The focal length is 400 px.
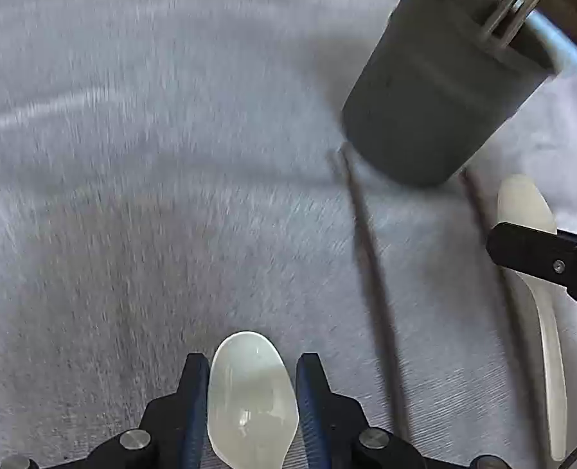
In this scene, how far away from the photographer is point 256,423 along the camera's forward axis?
121 mm

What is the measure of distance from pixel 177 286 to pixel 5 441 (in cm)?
9.3

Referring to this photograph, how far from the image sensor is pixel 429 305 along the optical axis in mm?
173

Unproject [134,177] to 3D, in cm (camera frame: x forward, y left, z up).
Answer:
(16.2, 6.6, 2.6)

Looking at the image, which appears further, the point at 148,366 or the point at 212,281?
the point at 212,281

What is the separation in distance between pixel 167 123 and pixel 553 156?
28.7cm

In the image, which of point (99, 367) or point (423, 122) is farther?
point (423, 122)

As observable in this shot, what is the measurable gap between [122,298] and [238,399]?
0.192 feet

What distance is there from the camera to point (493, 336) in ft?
0.578

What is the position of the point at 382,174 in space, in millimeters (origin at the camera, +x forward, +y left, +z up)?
(198, -49, 31)

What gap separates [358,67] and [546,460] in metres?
0.258

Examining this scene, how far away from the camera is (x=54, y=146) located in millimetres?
159

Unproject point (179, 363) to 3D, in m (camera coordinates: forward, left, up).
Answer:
(0.135, 0.039, -0.047)

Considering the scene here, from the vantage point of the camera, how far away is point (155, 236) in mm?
153

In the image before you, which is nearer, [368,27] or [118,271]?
[118,271]

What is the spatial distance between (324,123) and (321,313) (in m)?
0.102

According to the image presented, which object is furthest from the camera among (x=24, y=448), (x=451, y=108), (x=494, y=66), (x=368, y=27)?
(x=368, y=27)

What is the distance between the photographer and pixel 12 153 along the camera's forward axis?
15.2 cm

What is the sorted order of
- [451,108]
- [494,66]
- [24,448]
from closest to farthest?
[24,448] < [494,66] < [451,108]

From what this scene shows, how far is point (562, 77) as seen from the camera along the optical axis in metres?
0.346

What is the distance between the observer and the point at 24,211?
0.142m

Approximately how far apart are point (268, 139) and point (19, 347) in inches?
5.71

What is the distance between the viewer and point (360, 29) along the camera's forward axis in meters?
0.258
